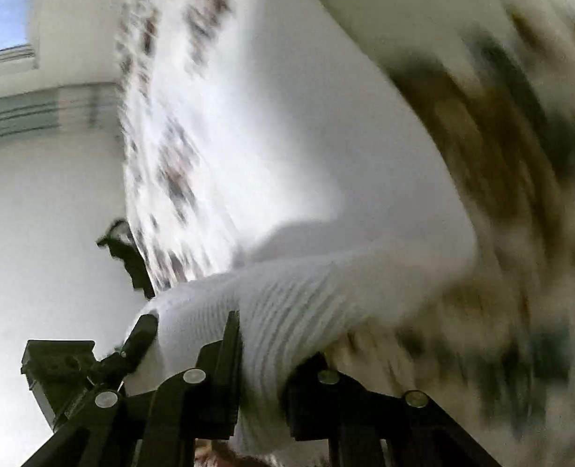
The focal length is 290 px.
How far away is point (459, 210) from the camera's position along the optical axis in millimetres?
128

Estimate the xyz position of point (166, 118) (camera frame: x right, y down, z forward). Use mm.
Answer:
(-201, -197, 435)

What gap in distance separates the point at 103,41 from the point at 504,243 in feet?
5.925

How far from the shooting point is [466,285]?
13.0cm

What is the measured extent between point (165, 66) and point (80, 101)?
1.539 m

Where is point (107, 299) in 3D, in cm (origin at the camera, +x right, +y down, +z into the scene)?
(-104.6, 38.0, 143.5)

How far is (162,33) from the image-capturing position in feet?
1.389

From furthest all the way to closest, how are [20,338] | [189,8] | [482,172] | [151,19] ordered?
[20,338], [151,19], [189,8], [482,172]

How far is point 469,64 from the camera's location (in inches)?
4.28

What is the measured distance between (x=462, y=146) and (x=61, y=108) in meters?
2.050

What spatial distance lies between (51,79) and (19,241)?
1012 millimetres

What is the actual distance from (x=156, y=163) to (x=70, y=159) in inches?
65.38

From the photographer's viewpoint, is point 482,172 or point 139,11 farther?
point 139,11

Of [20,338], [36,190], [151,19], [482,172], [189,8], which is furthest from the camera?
[36,190]

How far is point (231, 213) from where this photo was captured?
0.299 m

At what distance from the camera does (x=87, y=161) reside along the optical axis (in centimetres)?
161.8

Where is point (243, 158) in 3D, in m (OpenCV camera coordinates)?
(-0.040, -0.070, 0.264)

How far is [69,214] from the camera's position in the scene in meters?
1.456

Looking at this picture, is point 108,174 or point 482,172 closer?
point 482,172

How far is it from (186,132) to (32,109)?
1.750 m

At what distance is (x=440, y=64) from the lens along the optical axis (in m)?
0.121

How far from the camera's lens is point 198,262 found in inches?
15.44

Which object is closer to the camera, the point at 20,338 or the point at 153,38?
the point at 153,38
